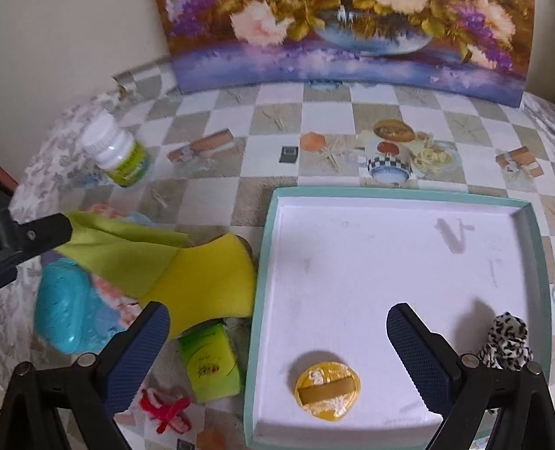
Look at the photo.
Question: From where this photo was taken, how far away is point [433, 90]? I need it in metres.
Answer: Point [433, 90] is at a depth of 0.318m.

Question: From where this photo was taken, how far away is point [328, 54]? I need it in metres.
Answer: Point [328, 54] is at a depth of 0.317m.

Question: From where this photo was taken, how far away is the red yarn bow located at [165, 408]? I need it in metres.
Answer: The red yarn bow located at [165, 408] is at a depth of 0.182m.

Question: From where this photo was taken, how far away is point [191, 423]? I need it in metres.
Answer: Point [191, 423] is at a depth of 0.192m.

